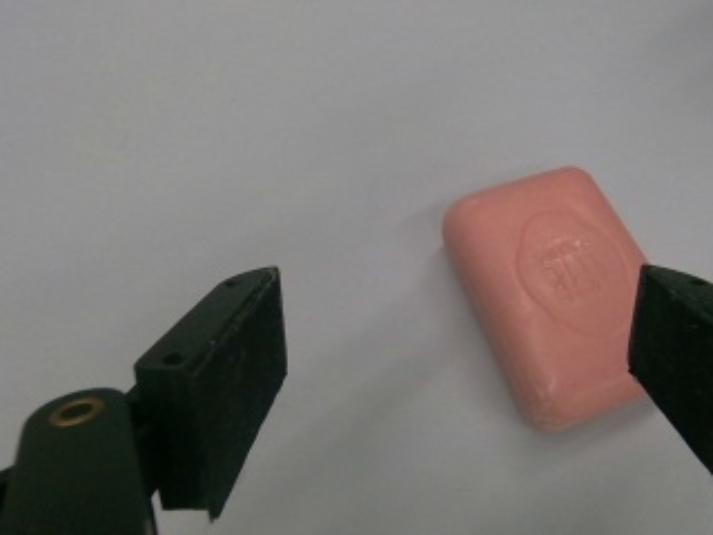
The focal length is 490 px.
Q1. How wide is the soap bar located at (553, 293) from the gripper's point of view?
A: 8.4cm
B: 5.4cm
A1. B

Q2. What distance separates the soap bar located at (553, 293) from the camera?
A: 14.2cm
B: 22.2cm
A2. A

